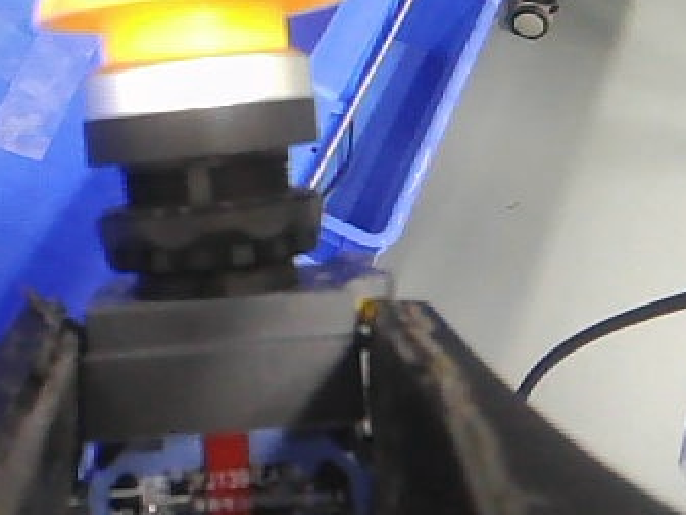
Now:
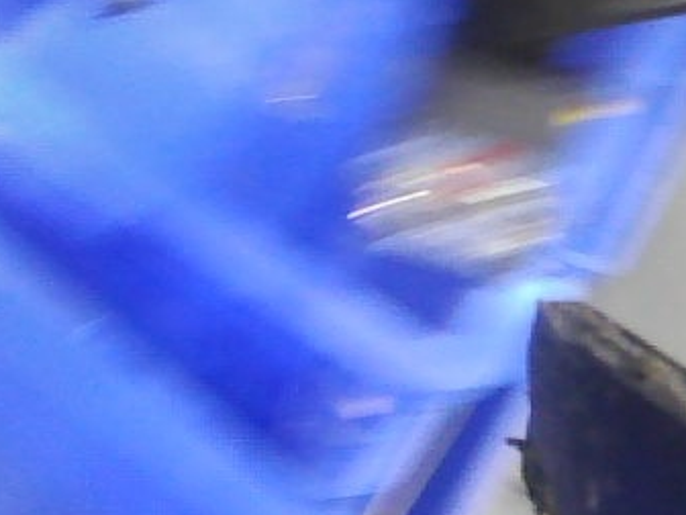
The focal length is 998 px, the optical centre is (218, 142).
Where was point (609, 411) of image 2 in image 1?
on the gripper
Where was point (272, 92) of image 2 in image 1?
out of view
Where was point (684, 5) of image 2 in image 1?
moved
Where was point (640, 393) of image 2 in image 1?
on the gripper
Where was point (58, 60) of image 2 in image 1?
out of view
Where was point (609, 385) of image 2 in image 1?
on the gripper
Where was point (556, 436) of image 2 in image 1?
on the gripper
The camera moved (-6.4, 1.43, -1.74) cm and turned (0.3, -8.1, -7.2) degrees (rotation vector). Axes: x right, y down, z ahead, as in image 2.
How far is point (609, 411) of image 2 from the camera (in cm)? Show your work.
In image 1: it moves with the camera, so can't triangulate
Depth by eye: about 9.3 cm
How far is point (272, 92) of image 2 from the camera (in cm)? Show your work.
In image 1: out of view, so can't triangulate
Depth by eye: about 50.9 cm
